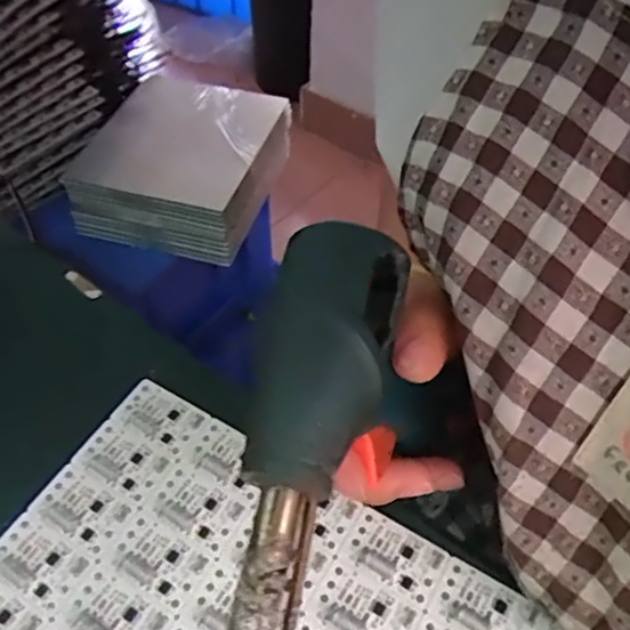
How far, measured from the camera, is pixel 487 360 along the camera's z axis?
0.711 ft

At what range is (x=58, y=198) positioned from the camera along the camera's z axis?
0.892 m

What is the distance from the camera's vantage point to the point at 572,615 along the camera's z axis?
0.735ft

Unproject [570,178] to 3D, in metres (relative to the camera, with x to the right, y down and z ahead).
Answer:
(0.078, -0.042, 0.202)

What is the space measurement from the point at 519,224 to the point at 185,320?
2.362 feet

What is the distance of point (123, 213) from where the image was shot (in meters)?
0.819

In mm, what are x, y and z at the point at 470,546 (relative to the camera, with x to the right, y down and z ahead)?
(76, 113, 322)

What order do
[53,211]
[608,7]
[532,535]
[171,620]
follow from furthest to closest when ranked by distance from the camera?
[53,211] > [171,620] > [532,535] > [608,7]

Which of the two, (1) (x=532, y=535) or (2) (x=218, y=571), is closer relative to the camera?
(1) (x=532, y=535)

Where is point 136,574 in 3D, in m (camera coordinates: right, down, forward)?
(-0.069, 0.101, 0.257)

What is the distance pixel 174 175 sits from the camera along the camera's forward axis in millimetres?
858

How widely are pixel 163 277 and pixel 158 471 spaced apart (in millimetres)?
562

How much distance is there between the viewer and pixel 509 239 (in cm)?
21.0

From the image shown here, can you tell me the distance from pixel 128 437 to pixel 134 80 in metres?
0.803

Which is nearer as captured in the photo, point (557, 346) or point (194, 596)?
point (557, 346)

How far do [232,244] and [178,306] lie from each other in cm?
11.8

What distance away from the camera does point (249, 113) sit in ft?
2.923

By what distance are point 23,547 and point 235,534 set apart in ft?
0.277

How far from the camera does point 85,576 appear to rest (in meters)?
0.258

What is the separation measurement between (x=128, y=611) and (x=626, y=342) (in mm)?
201

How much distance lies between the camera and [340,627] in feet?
0.802

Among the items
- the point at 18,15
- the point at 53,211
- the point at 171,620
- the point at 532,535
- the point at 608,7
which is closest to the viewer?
the point at 608,7

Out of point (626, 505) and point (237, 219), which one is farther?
point (237, 219)
